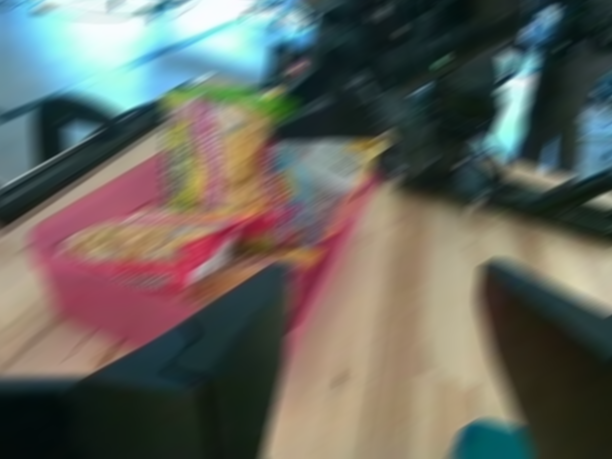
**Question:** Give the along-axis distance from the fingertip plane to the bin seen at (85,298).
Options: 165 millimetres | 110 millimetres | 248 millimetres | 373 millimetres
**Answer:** 165 millimetres

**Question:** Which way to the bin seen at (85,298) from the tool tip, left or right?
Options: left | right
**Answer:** left

